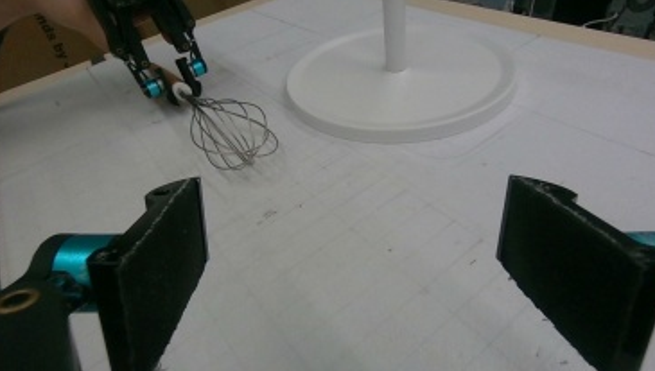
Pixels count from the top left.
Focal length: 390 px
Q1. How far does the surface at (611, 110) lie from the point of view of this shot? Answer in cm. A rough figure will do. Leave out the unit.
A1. 30

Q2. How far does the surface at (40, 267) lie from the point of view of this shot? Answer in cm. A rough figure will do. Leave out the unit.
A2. 7

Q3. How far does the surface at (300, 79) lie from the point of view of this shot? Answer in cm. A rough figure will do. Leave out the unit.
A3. 38

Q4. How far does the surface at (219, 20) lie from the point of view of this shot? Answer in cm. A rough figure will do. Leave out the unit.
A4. 58

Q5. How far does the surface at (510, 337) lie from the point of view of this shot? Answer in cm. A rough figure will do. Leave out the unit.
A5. 18

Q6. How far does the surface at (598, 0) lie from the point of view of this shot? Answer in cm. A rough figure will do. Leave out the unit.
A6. 152

